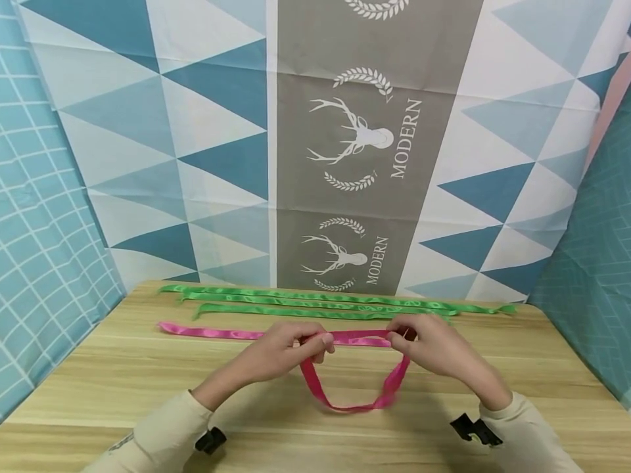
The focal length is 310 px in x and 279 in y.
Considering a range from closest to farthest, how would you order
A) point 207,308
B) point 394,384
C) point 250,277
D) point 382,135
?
point 394,384, point 382,135, point 207,308, point 250,277

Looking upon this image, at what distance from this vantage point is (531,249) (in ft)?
2.161

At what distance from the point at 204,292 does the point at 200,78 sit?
493 mm

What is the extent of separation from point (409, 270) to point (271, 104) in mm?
487

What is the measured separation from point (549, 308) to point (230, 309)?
2.465ft

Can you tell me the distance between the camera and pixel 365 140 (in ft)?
1.803

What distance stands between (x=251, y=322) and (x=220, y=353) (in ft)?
0.827

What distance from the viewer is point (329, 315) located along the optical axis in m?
0.688

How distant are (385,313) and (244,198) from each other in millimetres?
422

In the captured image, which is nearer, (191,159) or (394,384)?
(394,384)

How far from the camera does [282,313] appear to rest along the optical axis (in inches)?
27.41

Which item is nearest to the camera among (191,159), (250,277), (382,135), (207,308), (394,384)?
(394,384)

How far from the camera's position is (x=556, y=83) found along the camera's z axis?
468 millimetres

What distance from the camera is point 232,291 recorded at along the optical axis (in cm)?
76.0

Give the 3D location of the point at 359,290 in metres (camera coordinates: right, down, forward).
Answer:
(0.112, 0.152, 0.766)

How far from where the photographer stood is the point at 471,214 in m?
0.615

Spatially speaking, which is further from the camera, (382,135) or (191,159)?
(191,159)

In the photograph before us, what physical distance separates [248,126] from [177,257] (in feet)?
1.258

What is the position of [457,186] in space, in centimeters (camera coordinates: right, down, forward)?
(28.4, -11.1, 58.4)

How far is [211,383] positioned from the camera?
1.257 ft

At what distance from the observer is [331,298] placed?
74.7 cm

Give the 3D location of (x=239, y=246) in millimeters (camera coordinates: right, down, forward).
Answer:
(-170, 27, 709)

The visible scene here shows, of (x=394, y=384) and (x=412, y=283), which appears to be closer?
(x=394, y=384)
